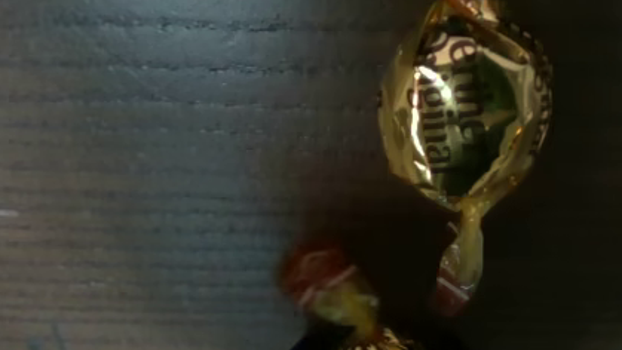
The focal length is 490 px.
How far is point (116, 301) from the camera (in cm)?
8.9
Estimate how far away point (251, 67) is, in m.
0.069
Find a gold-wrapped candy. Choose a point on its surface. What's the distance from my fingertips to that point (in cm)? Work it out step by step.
Where the fingertips would meet: pixel (387, 333), depth ≈ 9.9 cm
Gold-wrapped candy: pixel (466, 83), depth ≈ 5.7 cm
Ahead = object depth - fingertip depth = 5.7 - 9.9 = -4.2 cm
Right of the fingertips ≈ 0.9 cm
Down from the fingertips ≈ -4.2 cm
Distance = sqrt(ahead^2 + right^2 + down^2) = sqrt((-4.2)^2 + 0.9^2 + (-4.2)^2) = 6.0 cm
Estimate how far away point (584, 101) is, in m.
0.072
